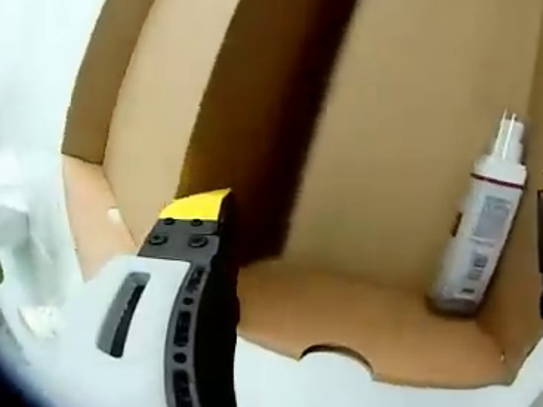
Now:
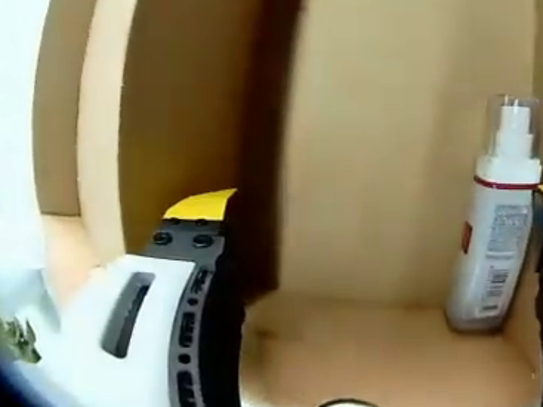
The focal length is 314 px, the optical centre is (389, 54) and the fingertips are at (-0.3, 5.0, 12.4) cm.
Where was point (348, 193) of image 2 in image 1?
[363, 177]
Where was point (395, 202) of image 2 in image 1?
[402, 189]
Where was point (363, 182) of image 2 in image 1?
[378, 169]
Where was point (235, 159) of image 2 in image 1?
[274, 139]
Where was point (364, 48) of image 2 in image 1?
[397, 60]
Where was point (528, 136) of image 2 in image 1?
[520, 146]
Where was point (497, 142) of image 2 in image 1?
[495, 147]
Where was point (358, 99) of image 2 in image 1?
[386, 102]
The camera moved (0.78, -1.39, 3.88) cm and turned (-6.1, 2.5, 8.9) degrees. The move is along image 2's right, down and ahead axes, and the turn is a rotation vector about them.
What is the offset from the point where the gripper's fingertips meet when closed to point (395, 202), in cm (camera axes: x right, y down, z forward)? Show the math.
In image 1: (402, 189)
Lens distortion: large, but it mostly cancels out here
With the camera's turn undone = (402, 189) rotated by (6.1, -2.5, -8.9) degrees = (405, 148)
Shift in y = 148 − 202 = -54 px
Pixels from centre = 148 − 54 = 94 px
Depth = (focal length × move down − pixels from centre × move ahead) ÷ shift = (314 × (-1.39) − 94 × 3.88) ÷ (-54) = (-436.46 − 364.72) ÷ (-54) = -801.18 ÷ (-54) = 14.8 cm
Right of the camera ≈ 0.3 cm
Down from the camera ≈ 7.5 cm
Offset = (right, down, depth) − fingertips = (0.3, 7.5, 14.8) − (-0.3, 5.0, 12.4) = (0.6, 2.5, 2.4) cm
Between the fingers? no
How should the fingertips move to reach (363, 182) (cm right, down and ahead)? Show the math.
In image 1: (378, 169)
Lens distortion: small
With the camera's turn undone = (378, 169) rotated by (6.1, -2.5, -8.9) degrees = (380, 134)
Shift in y = 134 − 182 = -48 px
Pixels from centre = 134 − 54 = 80 px
Depth = (focal length × move down − pixels from centre × move ahead) ÷ shift = (314 × (-1.39) − 80 × 3.88) ÷ (-48) = (-436.46 − 310.4) ÷ (-48) = -746.86 ÷ (-48) = 15.6 cm
Right of the camera ≈ -1.4 cm
Down from the camera ≈ 6.7 cm
Offset = (right, down, depth) − fingertips = (-1.4, 6.7, 15.6) − (-0.3, 5.0, 12.4) = (-1.1, 1.7, 3.2) cm
Between the fingers? no
